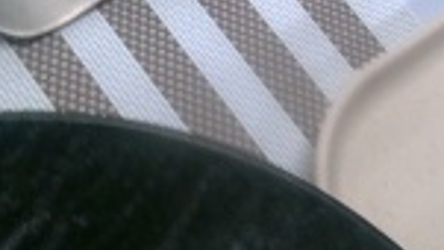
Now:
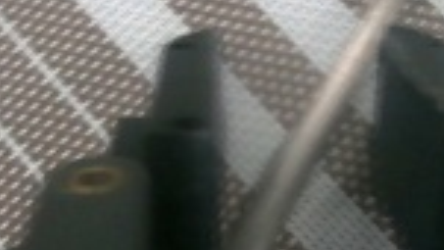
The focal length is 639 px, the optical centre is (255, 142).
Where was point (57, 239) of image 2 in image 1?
on the gripper
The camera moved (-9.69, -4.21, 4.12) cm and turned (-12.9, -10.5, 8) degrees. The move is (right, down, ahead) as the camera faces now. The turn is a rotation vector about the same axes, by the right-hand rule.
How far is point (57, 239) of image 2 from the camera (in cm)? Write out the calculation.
Match in image 1: it moves with the camera, so can't triangulate
Estimated depth ≈ 6.5 cm
